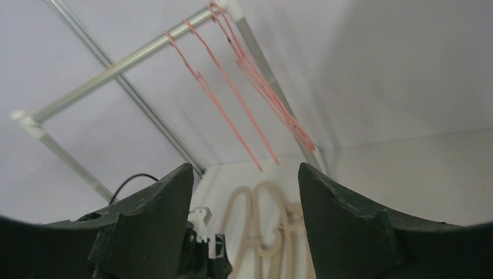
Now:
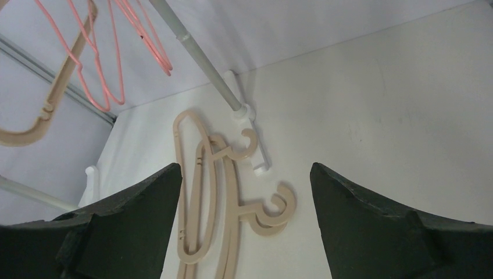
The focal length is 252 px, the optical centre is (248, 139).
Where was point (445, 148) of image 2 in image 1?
out of view
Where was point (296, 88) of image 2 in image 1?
[382, 173]
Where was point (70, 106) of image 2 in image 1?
[173, 156]
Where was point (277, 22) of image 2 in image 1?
[368, 113]
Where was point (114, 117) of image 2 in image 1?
[203, 169]
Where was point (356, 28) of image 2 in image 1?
[448, 125]
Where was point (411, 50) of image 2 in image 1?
out of view
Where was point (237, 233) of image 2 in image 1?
out of view
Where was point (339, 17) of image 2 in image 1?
[430, 114]
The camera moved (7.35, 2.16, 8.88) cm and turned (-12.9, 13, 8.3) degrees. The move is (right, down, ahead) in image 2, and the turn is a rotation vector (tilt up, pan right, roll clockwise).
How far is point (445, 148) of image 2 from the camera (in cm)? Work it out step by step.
Match in image 1: out of view, so can't triangulate
Depth ≈ 40.4 cm
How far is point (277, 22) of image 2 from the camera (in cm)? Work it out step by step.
Match in image 1: (368, 113)
Lens distortion: small
Corrected for the turn = (368, 113) rotated by (12.9, -13, -8.3) degrees = (299, 45)
Disparity in y = 45 - 22 = 23 px
Pixels from centre = 45 - 139 = -94 px
Depth = (focal length · move down - pixels from centre · move ahead) / disparity = (252 · 2.16 - (-94) · 8.88) / 23 = (544.32 - (-834.72)) / 23 = 1379.04 / 23 = 60.0 cm
